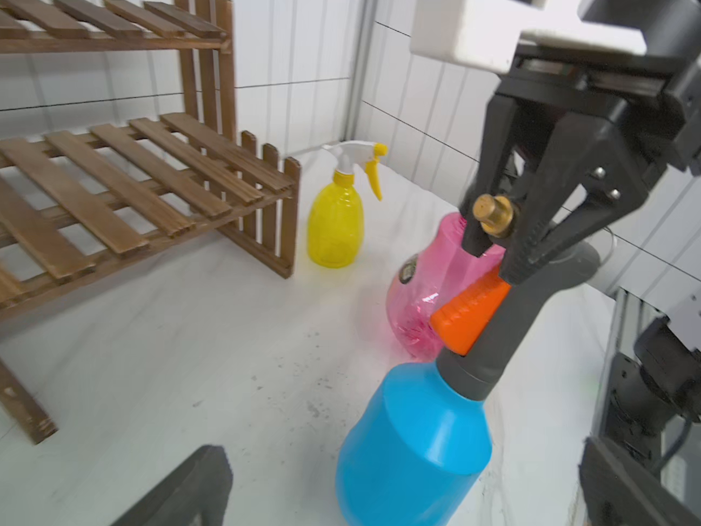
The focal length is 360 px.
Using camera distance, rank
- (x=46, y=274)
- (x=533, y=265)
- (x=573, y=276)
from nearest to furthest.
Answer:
1. (x=533, y=265)
2. (x=573, y=276)
3. (x=46, y=274)

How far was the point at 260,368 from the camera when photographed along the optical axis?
0.420m

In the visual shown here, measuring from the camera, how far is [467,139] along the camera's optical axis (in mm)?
743

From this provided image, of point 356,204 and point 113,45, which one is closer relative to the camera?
point 113,45

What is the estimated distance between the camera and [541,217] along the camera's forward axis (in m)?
0.159

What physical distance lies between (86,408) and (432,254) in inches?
14.14

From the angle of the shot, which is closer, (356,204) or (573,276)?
(573,276)

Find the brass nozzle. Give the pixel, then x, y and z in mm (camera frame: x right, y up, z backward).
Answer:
(492, 212), at (74, 25, -180)

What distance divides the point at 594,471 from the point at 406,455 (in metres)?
0.161

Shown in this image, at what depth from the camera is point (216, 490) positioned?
0.096 metres

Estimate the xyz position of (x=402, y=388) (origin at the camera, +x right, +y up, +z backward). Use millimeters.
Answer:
(37, -80, -248)

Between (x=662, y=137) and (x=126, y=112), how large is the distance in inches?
25.27

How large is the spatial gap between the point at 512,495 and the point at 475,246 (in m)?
0.296

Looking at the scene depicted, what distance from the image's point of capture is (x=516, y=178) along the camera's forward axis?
20.1cm

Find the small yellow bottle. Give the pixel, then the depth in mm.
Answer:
(335, 221), 514 mm

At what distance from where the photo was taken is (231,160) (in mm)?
427

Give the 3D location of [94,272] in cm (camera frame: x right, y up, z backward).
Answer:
(-18.5, -0.6, -28.9)

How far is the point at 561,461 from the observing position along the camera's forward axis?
0.404 meters

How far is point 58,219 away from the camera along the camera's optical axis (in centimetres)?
31.4
